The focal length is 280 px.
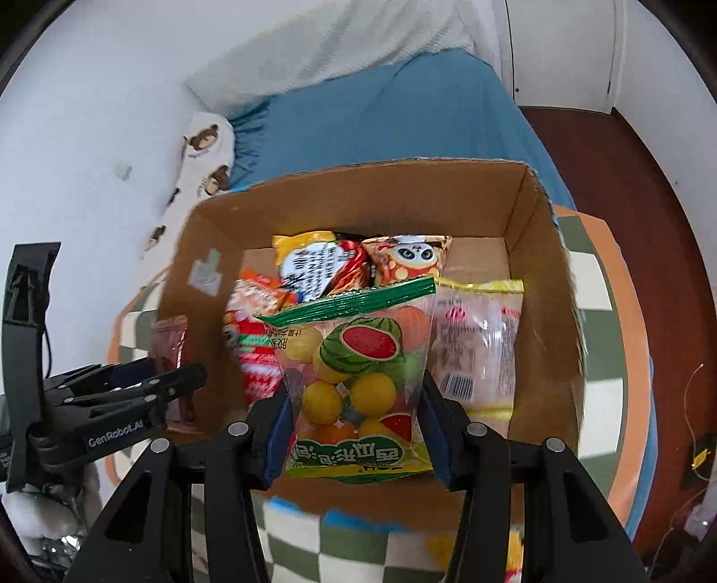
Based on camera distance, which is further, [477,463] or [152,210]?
[152,210]

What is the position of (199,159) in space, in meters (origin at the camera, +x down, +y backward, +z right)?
(-0.693, -1.018, -0.749)

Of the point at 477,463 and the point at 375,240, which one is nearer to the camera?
the point at 477,463

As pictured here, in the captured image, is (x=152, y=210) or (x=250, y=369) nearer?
(x=250, y=369)

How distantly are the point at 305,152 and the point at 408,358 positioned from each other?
103.7 cm

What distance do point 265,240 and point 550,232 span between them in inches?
11.58

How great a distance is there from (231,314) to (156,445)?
218 millimetres

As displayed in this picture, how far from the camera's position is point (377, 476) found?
0.344 feet

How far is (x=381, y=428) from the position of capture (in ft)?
0.319

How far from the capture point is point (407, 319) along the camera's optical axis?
0.094 metres

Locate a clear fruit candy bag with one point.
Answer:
[358, 372]

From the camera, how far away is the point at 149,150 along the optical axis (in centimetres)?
89.0

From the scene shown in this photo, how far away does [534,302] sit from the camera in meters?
0.184

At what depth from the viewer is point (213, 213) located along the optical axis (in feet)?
0.849

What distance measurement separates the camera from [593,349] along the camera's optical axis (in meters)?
0.193

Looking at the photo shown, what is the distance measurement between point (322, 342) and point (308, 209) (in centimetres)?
19.3

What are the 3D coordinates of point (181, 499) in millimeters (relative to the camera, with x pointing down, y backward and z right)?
(54, -51, -49)

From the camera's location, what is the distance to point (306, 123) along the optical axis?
3.190 feet
